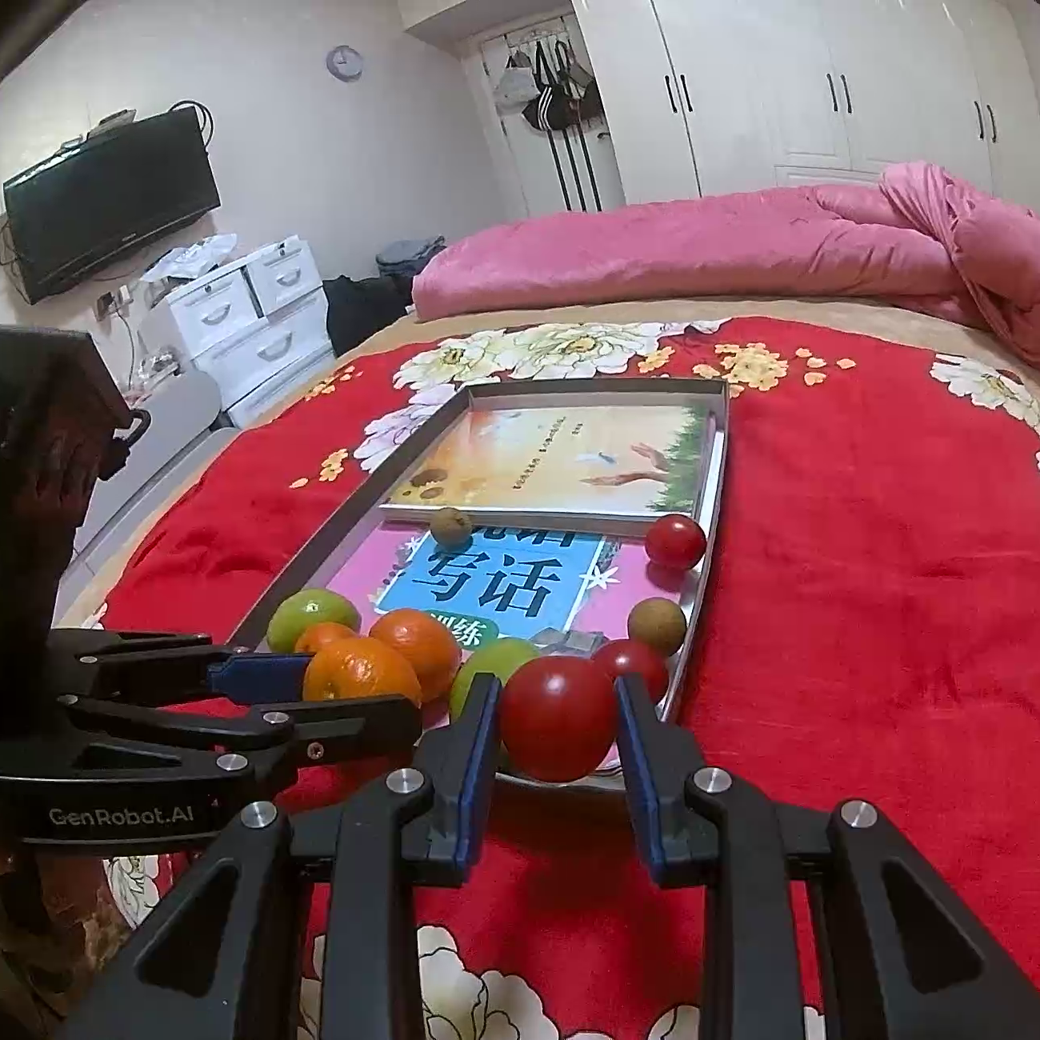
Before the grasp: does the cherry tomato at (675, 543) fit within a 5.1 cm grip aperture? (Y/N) Y
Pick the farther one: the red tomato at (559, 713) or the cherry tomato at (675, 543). The cherry tomato
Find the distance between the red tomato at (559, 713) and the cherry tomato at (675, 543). 13.8 cm
